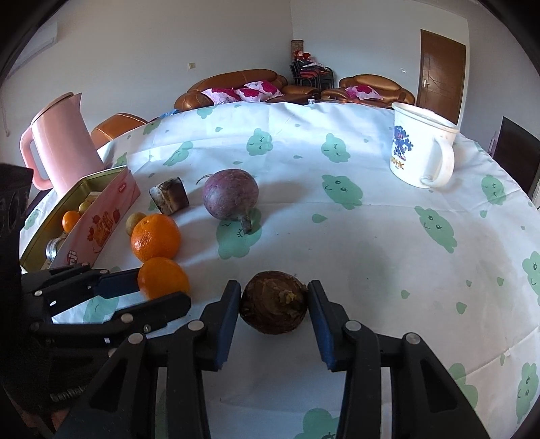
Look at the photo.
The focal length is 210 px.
Can the hand, opened 2 centimeters, get around the brown round fruit?
(A) No (B) Yes
Answer: A
i need the depth for the brown round fruit
(A) 22.8 centimeters (B) 10.6 centimeters (C) 4.9 centimeters (D) 2.3 centimeters
Answer: B
